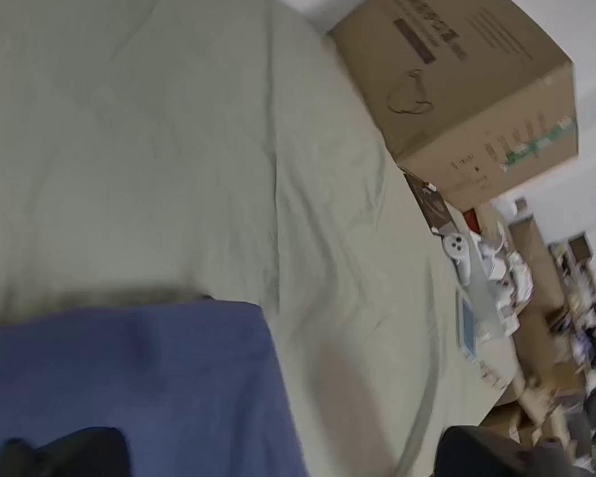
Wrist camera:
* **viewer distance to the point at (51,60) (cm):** 22.6
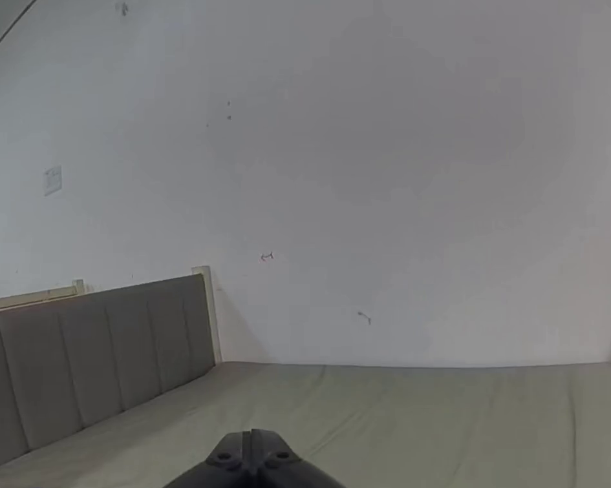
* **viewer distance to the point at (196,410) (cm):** 88.4
